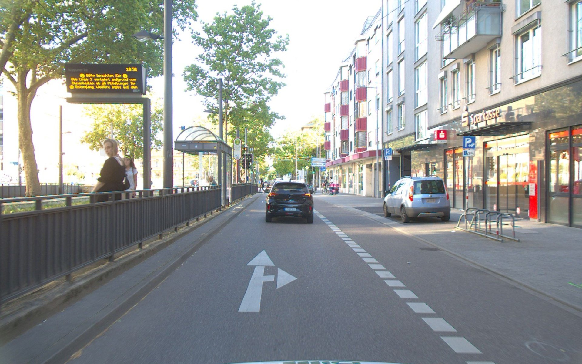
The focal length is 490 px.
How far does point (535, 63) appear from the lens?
17.5 metres

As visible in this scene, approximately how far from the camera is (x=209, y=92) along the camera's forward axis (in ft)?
83.4

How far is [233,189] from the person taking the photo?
2393cm

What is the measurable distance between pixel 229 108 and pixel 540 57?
15763mm

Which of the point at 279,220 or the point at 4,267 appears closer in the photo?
the point at 4,267

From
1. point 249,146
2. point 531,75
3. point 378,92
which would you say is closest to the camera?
point 531,75

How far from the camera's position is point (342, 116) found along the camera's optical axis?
2283 inches

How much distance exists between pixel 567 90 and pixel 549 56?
57.3 inches

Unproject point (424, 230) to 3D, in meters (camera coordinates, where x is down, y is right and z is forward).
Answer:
(1.47, 3.82, 14.55)

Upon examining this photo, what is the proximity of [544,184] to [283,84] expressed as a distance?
15375 millimetres

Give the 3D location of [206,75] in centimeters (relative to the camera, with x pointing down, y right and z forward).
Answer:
(-535, -485, 2663)

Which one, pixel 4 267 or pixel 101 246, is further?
pixel 101 246

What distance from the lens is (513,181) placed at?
18922 mm

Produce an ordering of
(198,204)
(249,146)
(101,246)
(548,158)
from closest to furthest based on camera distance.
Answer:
(101,246), (198,204), (548,158), (249,146)

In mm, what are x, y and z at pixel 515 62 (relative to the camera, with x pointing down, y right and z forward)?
(-4180, 8232, 18368)

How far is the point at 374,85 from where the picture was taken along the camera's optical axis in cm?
4302

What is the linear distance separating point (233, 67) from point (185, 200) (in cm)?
1380

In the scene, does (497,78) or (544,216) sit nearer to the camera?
(544,216)

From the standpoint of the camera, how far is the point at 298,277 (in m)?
7.62

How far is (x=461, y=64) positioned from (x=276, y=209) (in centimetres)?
1297

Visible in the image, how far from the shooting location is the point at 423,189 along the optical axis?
17488mm

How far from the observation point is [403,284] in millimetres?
7285

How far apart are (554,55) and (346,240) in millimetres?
9607
